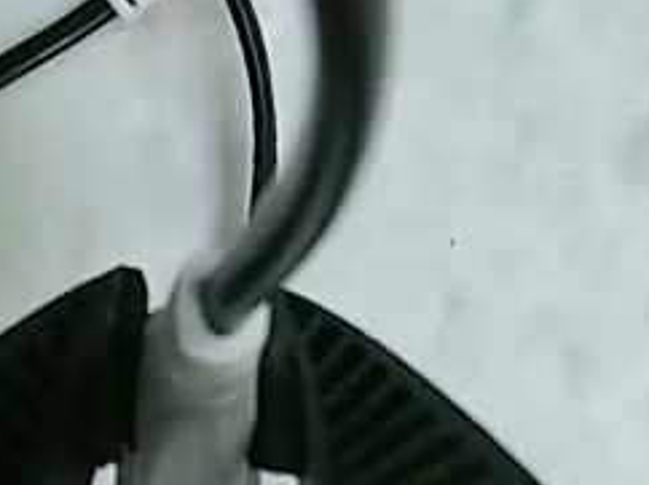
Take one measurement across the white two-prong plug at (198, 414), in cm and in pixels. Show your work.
Actual size ~ 1.2 cm
Edge pixels: (138, 406), (253, 422)
Apparent size = sqrt((253 - 138)**2 + (422 - 406)**2) = 116 px
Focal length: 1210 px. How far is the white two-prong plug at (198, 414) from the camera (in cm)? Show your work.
Distance from the camera = focal length * actual size / apparent size = 1210 * 1.2 / 116 = 12.5 cm
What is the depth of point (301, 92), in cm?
21.2
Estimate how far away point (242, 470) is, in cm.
12.9
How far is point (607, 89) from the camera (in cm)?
21.2
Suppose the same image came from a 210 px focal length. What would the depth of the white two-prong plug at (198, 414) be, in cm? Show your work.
Distance from the camera = focal length * actual size / apparent size = 210 * 1.2 / 116 = 2.2 cm
